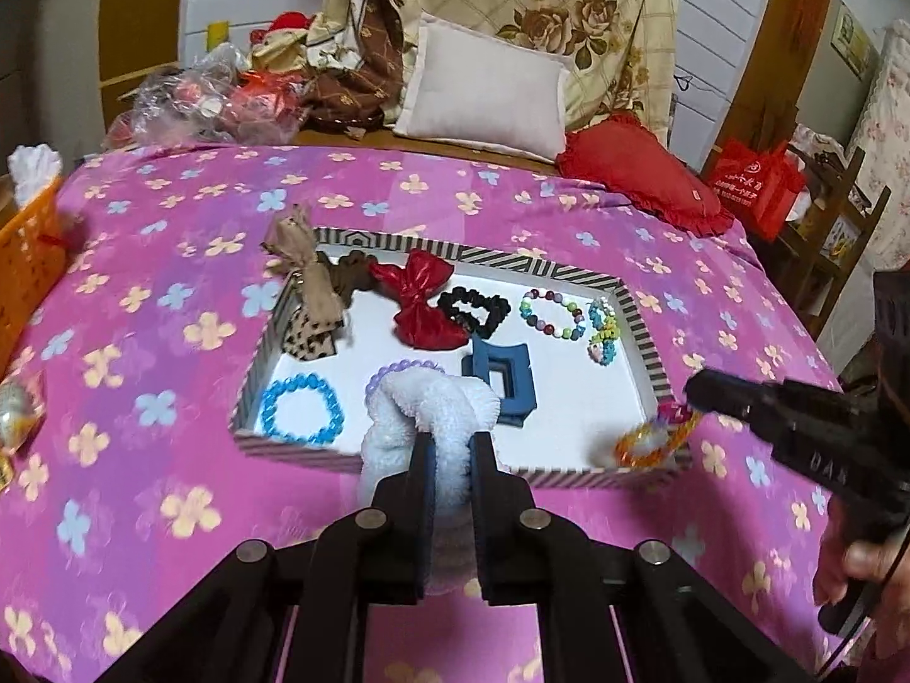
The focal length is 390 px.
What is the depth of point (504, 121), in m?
0.781
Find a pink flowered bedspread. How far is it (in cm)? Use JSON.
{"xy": [176, 255], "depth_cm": 34.3}
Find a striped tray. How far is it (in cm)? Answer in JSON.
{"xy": [529, 272], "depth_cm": 39.3}
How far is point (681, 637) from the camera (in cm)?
4.3
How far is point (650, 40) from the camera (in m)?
0.681
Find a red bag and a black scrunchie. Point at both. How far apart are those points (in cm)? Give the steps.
Red bag: pixel (756, 184), depth ≈ 89.4 cm
Black scrunchie: pixel (498, 306), depth ≈ 36.2 cm
Difference in the image plane ≈ 106.2 cm
Depth difference = 89.4 - 36.2 = 53.2 cm
Total distance = sqrt(difference in the image plane^2 + depth difference^2) = sqrt(106.2^2 + 53.2^2) = 118.8 cm
